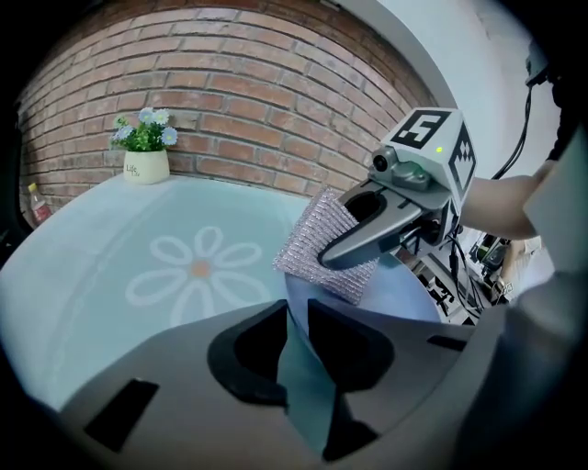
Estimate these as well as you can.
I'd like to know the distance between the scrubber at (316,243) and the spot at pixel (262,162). 35.5 centimetres
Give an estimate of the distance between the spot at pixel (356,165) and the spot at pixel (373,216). 44.5 centimetres
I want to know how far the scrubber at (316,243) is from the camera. 12.6 centimetres
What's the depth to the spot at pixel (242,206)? 28.1 centimetres
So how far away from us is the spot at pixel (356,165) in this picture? 46.0 centimetres
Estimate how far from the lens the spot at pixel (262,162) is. 38.0 centimetres
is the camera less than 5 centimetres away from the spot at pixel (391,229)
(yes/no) no
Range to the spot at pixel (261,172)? 39.6 centimetres
